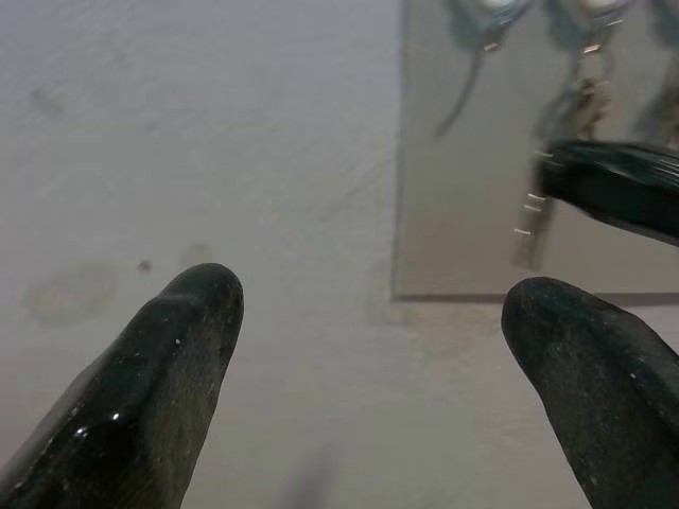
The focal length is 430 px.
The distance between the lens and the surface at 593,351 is 7.1 centimeters.
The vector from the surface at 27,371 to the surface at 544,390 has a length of 39.1 centimeters.
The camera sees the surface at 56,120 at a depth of 27.6 centimeters.
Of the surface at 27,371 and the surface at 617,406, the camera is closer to the surface at 617,406.
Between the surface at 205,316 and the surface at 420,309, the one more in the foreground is the surface at 205,316.
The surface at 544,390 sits 8.6 centimeters from the camera.
